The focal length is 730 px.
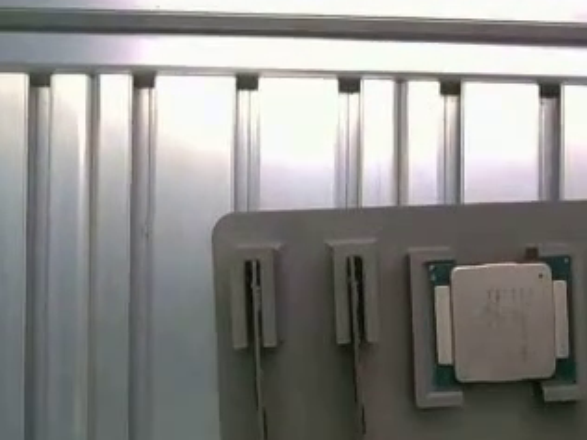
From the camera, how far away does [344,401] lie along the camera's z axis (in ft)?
0.89

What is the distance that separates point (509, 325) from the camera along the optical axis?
25.9 centimetres

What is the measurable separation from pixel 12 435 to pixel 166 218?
10.3 centimetres

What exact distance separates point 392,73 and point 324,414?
0.14 metres

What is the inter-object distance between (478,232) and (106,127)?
0.15 meters

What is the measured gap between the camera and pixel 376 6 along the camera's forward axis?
11.58 inches

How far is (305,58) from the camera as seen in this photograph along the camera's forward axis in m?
0.29

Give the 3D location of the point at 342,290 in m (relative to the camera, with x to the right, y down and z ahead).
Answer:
(0.018, 0.025, 0.257)

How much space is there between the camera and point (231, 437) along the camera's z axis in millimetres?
272

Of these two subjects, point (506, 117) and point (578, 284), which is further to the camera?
point (506, 117)

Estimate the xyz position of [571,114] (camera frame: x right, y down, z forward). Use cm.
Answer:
(11.1, -4.2, 28.8)

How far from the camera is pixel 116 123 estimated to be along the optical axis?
0.29m

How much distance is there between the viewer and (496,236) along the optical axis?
0.906 feet

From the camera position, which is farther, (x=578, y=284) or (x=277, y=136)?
(x=277, y=136)

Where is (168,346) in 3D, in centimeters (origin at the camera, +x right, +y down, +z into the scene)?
(-4.8, 4.9, 28.3)

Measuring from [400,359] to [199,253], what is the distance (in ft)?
0.28

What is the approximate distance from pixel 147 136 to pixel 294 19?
0.07 m

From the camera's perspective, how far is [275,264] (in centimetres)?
26.4

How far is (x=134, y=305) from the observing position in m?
0.29

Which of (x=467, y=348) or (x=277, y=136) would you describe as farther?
(x=277, y=136)
